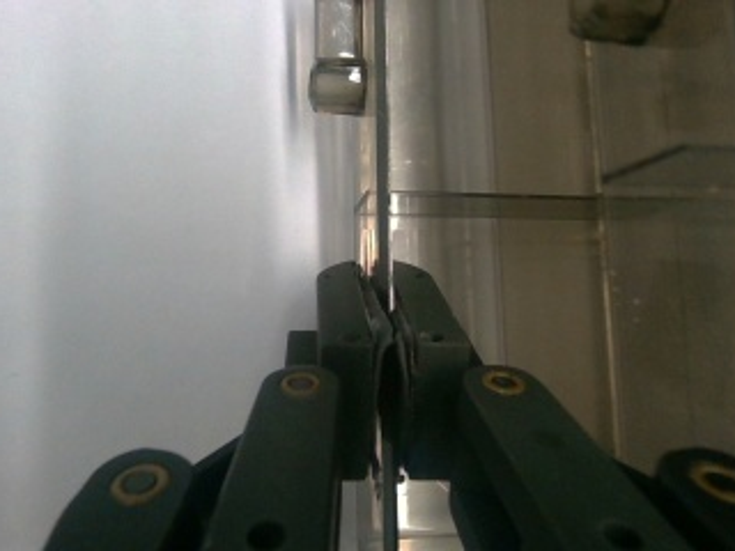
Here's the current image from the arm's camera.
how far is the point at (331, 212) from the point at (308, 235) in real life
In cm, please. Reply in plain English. 1.1 cm or so.
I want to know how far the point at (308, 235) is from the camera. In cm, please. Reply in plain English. Looks like 11.4 cm.
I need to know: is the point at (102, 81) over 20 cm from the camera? No.
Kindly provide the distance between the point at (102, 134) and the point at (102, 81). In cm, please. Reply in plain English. About 1.3 cm apart.
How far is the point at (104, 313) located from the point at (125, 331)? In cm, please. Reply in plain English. Around 0.6 cm.
